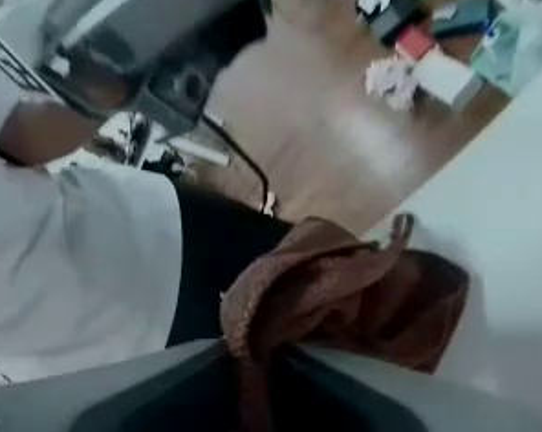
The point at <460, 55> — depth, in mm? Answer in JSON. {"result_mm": 850}
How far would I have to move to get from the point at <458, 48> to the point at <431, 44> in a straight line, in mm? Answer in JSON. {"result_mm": 113}
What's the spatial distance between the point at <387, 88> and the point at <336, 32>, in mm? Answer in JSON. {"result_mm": 1075}
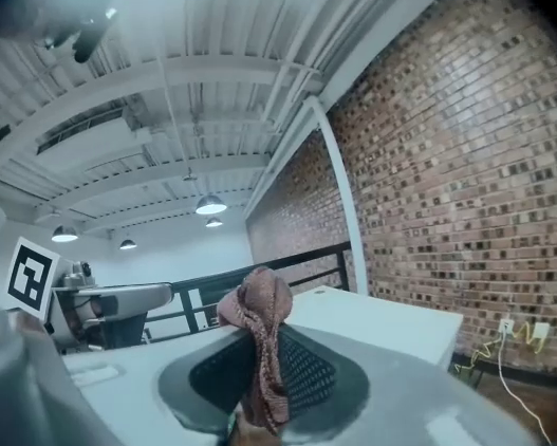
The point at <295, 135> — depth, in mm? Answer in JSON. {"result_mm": 2145}
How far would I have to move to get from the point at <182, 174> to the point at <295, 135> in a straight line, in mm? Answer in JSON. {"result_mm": 1982}
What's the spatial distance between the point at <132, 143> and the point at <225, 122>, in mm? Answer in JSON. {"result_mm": 1174}
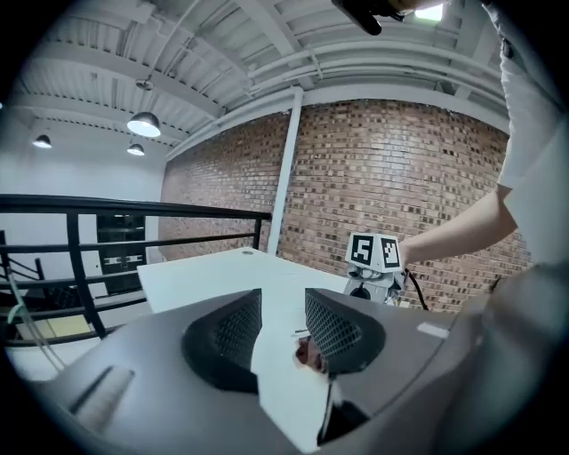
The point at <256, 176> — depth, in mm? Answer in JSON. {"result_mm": 1671}
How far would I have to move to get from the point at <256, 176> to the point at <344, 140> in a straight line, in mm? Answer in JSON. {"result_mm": 1111}
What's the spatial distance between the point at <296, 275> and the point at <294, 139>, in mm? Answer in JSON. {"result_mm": 1310}
